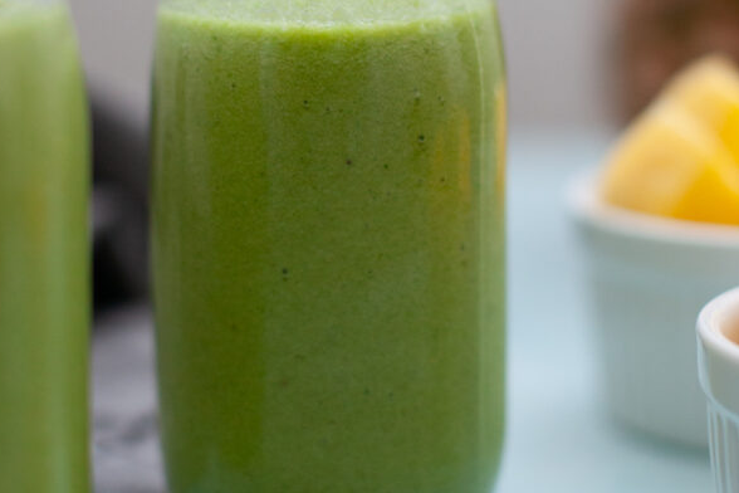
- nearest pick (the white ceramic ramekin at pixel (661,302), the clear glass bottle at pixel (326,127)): the clear glass bottle
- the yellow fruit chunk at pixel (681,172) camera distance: 540 mm
